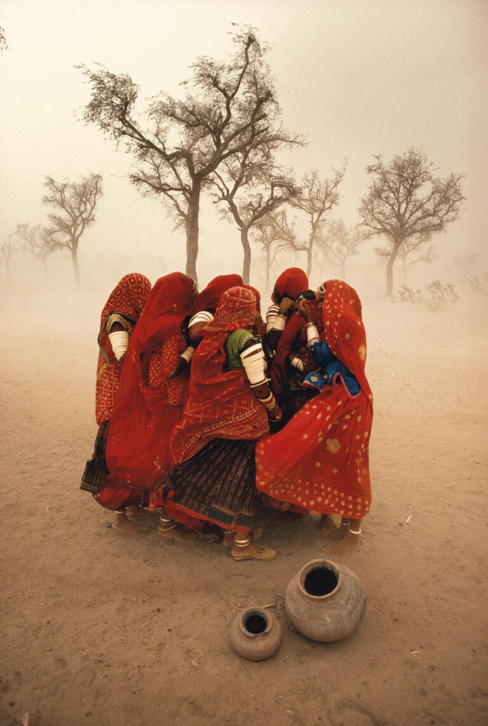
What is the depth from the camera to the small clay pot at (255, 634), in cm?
214.6
